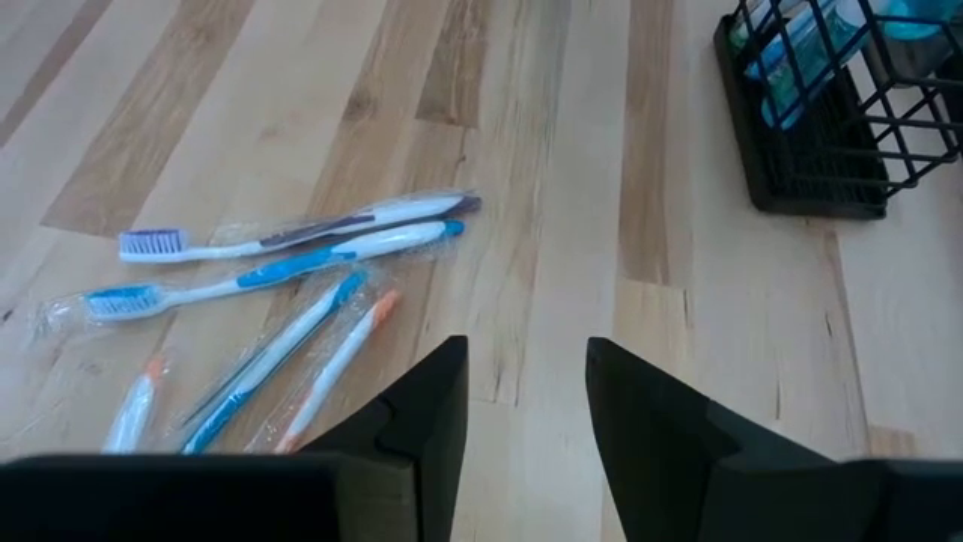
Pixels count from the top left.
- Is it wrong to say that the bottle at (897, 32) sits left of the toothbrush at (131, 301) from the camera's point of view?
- Yes.
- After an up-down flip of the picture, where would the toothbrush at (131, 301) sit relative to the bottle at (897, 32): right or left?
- Left.
